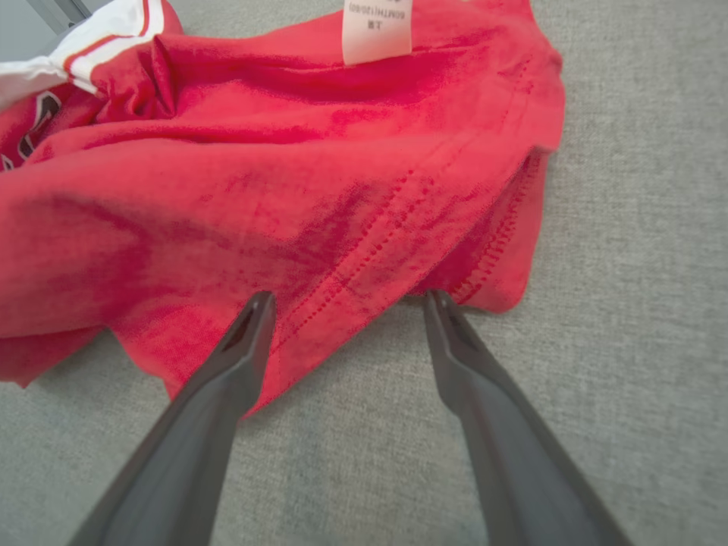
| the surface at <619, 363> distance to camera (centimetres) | 10.6 |
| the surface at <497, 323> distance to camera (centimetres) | 11.8 |
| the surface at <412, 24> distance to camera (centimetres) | 13.8 |
